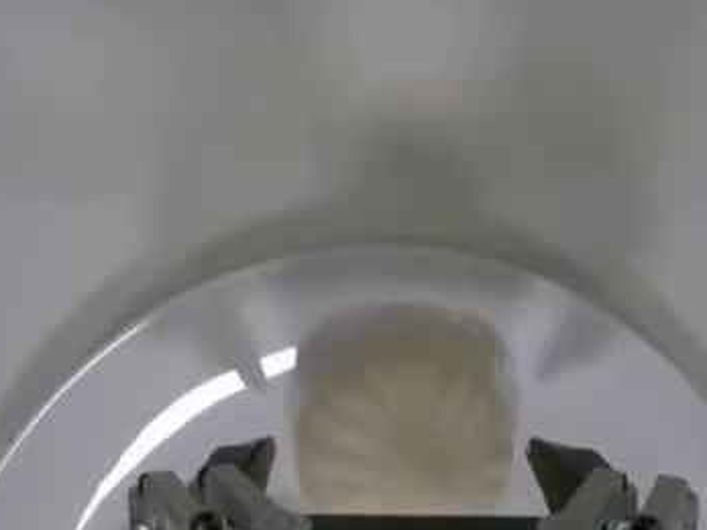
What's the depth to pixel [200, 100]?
about 26.9 centimetres
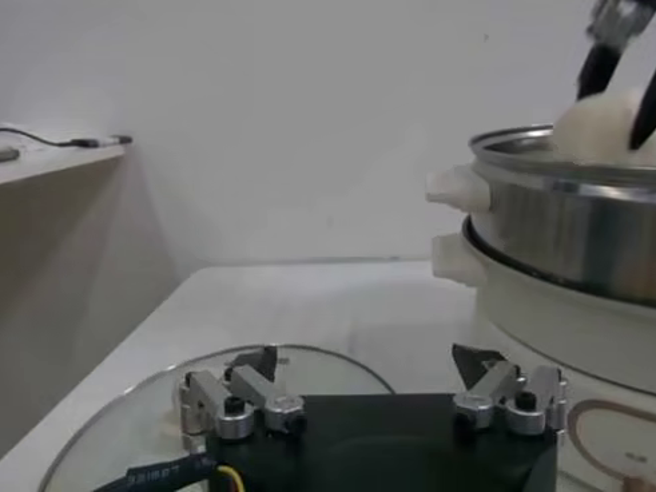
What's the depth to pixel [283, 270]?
about 71.1 centimetres
